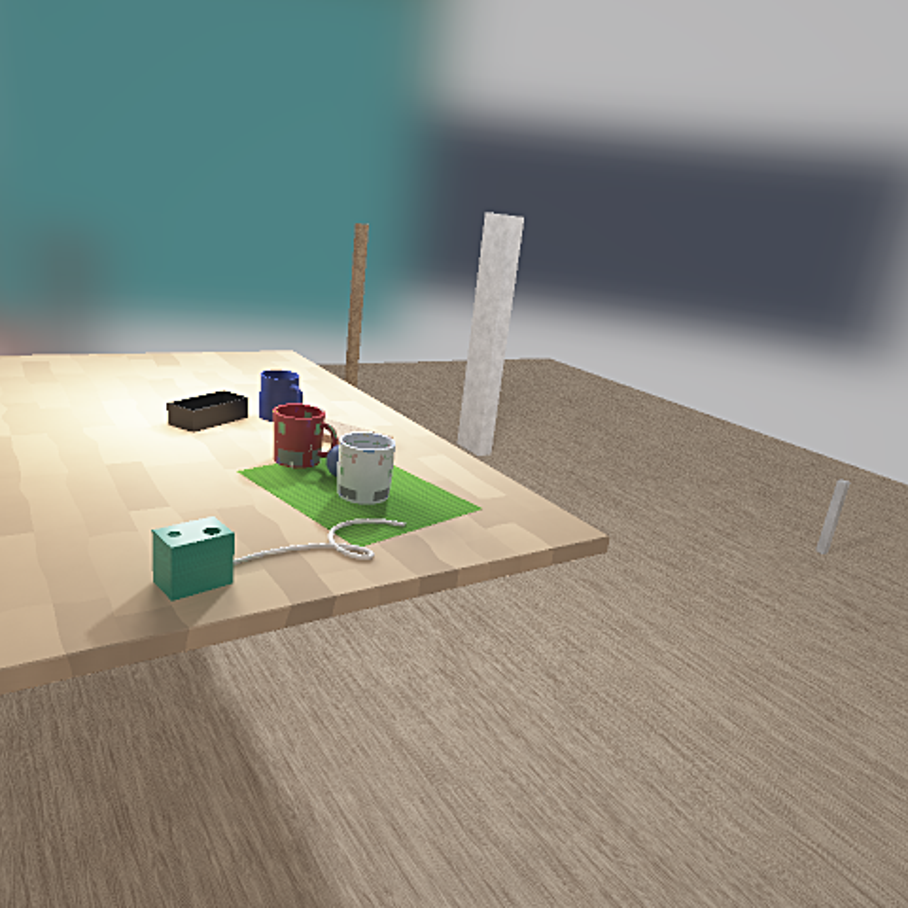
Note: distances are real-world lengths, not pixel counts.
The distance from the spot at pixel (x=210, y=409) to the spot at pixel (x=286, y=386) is 6.1 inches.
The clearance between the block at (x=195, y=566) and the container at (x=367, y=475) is 10.8 inches.
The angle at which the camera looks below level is 19°.
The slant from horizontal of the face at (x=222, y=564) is 90°.
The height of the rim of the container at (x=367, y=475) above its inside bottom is 3.3 inches.
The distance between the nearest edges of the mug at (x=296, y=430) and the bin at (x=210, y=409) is 7.2 inches.
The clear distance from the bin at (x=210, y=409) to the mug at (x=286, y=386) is 0.9 inches.
